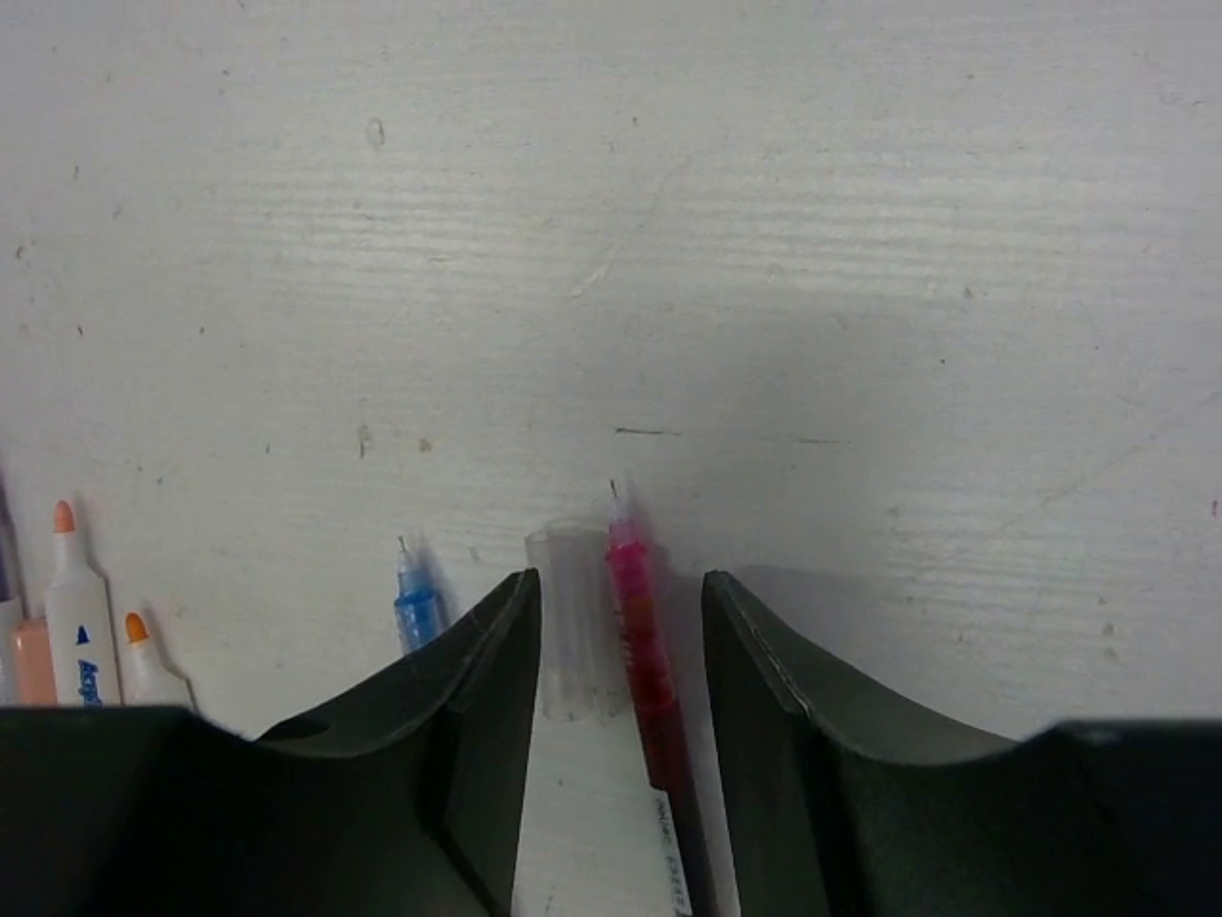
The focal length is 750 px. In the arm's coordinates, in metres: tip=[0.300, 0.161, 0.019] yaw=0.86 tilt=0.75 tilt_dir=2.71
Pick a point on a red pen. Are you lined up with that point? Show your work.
Red pen: at (644, 654)
Spot straight below the gripper: (626, 553)
Gap right in the picture ≈ 0.004 m
Gap up in the picture ≈ -0.022 m
Picture right, in the arm's axes = (cos(yaw), sin(yaw)) = (cos(0.86), sin(0.86)) = (0.652, 0.758)
Picture up, in the arm's axes = (-sin(yaw), cos(yaw)) = (-0.758, 0.652)
Move = gap right × picture right + gap up × picture up = 0.004 × (0.652, 0.758) + (-0.022) × (-0.758, 0.652) = (0.019, -0.011) m
Goal = tip + move = (0.300, 0.161) + (0.019, -0.011) = (0.319, 0.150) m
Distance to move = √(0.019² + (-0.011)²) = 0.022 m
Lined up (within 0.02 m)? 0.022 ≥ 0.02, so no
